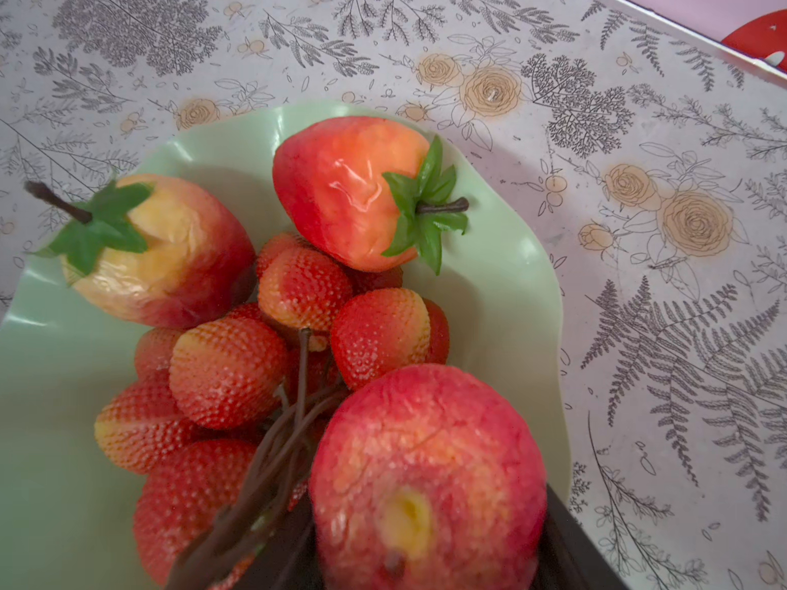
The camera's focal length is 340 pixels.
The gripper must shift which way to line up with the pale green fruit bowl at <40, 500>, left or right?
left
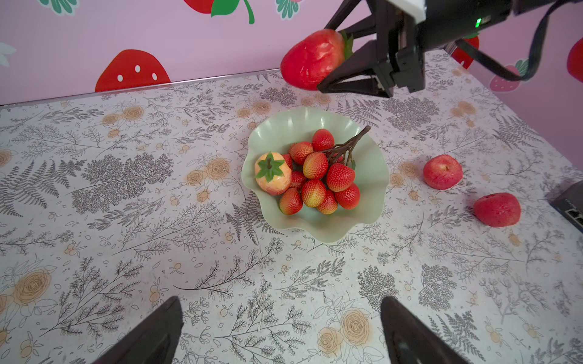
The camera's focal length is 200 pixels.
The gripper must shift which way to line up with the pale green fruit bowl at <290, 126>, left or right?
right
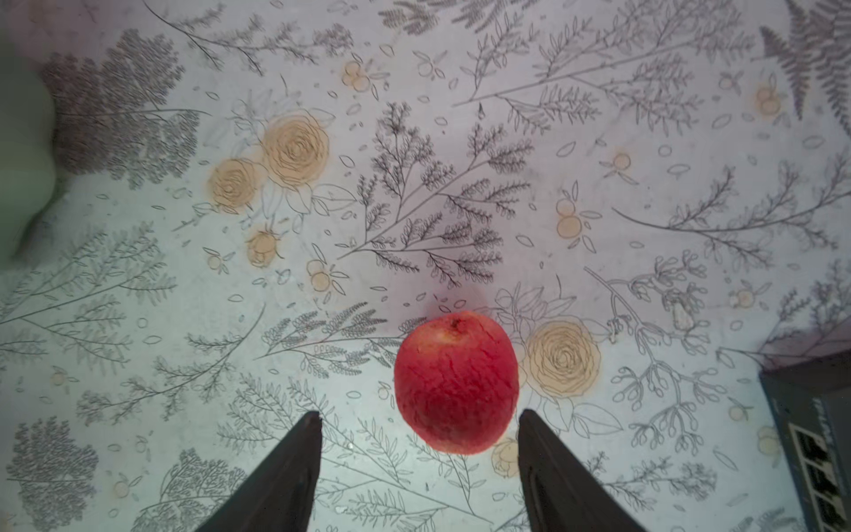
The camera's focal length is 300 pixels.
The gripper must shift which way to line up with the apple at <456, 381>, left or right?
right
